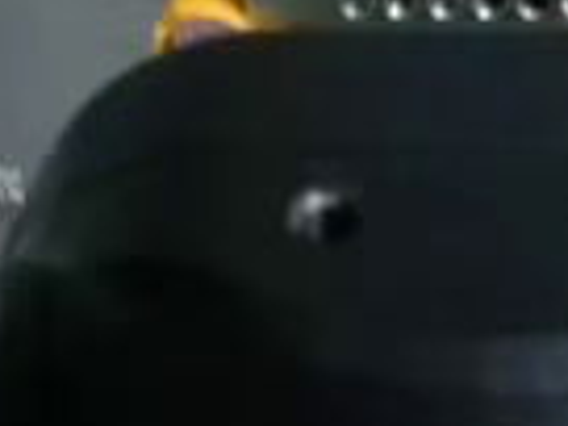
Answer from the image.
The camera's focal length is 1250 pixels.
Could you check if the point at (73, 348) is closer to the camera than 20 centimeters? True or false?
True
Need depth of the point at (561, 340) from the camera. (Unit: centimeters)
8.0 centimeters
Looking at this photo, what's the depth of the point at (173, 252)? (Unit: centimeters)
9.1 centimeters
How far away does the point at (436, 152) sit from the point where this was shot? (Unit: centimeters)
9.5 centimeters
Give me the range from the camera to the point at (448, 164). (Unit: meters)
0.094 meters
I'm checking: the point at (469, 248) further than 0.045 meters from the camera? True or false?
True
